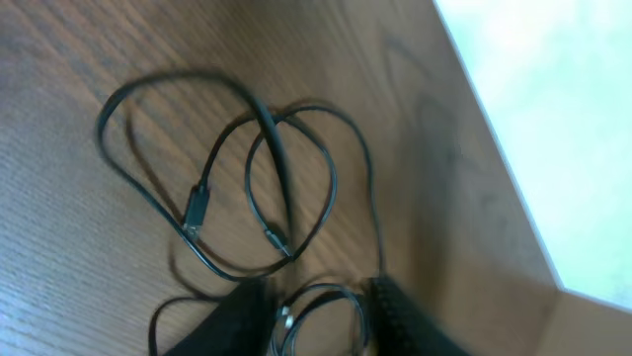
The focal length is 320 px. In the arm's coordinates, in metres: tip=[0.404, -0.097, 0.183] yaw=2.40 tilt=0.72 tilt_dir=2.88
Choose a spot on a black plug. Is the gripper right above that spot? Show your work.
Black plug: at (200, 193)
Spot straight below the gripper: (162, 192)
Offset right in the image ~ 0.027 m
Offset up in the image ~ -0.003 m
Image right, in the arm's axes = (cos(yaw), sin(yaw)) = (cos(2.40), sin(2.40)) = (-0.737, 0.675)
Image up, in the arm's axes = (-sin(yaw), cos(yaw)) = (-0.675, -0.737)
Move = offset right * image right + offset up * image up = 0.027 * (-0.737, 0.675) + (-0.003) * (-0.675, -0.737) = (-0.018, 0.020) m
Target = tip + move = (0.404, -0.097) + (-0.018, 0.020) = (0.386, -0.077) m
Length of the move = sqrt((-0.018)**2 + 0.020**2) = 0.027 m
Lined up (within 0.02 m)? 0.027 >= 0.02, so no
